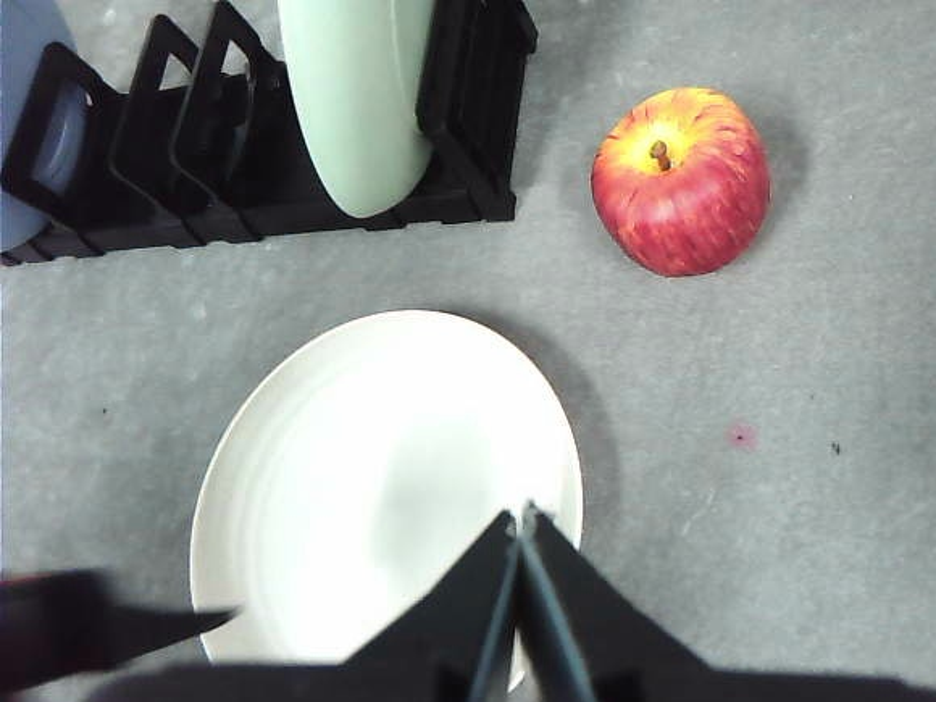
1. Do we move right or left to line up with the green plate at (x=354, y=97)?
Left, as far as I can tell.
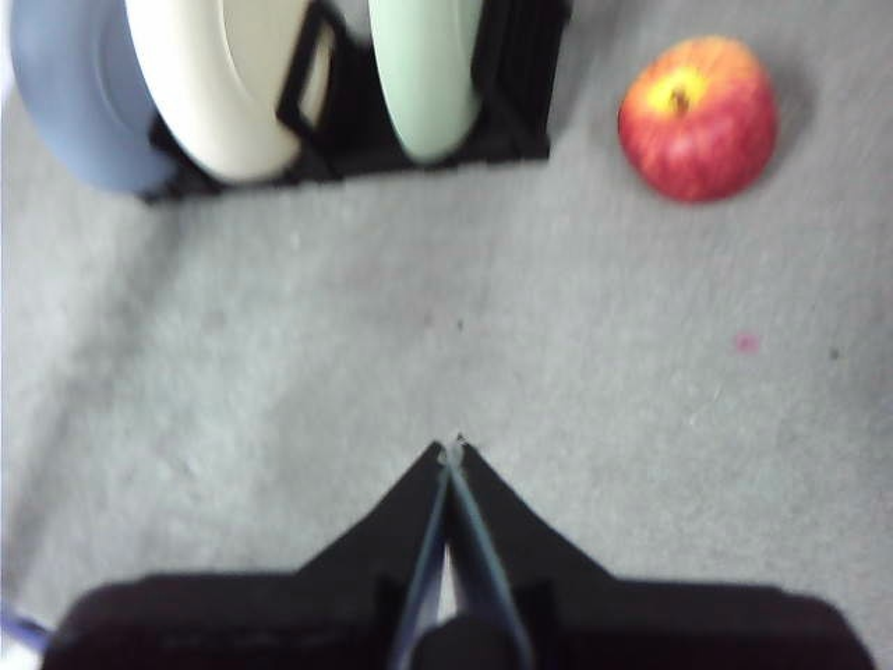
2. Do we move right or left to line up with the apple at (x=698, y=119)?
Right, as far as I can tell.
